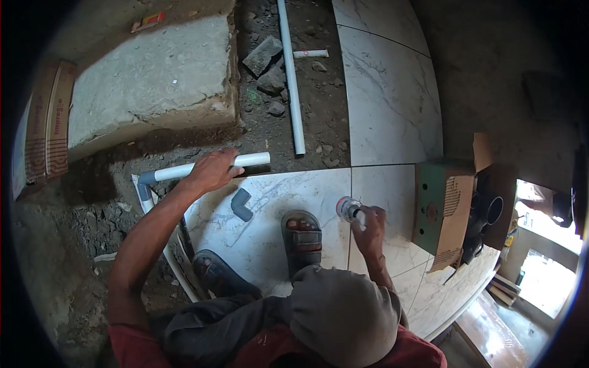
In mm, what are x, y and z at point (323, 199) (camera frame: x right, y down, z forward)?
(70, 22, 552)

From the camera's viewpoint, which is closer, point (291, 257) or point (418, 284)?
point (291, 257)

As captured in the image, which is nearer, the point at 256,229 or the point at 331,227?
the point at 256,229

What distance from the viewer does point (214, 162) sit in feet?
1.084

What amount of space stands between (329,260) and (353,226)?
0.705 ft

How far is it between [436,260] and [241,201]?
0.599m

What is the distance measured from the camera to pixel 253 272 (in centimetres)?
55.4

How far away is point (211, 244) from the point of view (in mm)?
503

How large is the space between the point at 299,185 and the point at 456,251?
558 mm

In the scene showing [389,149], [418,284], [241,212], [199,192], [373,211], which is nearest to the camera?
[199,192]

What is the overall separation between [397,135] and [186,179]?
0.636 metres

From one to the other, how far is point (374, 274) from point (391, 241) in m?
0.330

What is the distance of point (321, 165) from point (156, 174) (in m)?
0.453

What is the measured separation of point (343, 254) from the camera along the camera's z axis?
0.622 m

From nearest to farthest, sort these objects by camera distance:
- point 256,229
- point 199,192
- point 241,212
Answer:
point 199,192
point 241,212
point 256,229

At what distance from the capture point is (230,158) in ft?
1.168

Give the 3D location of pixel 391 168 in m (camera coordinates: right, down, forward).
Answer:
(0.320, -0.082, 0.598)

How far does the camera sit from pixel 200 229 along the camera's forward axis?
48.5cm

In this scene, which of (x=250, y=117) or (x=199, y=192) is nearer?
(x=199, y=192)

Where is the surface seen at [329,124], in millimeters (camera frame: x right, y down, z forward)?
(89, -201, 535)

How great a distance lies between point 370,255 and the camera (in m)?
0.412

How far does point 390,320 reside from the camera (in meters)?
0.154

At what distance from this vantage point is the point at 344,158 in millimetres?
560
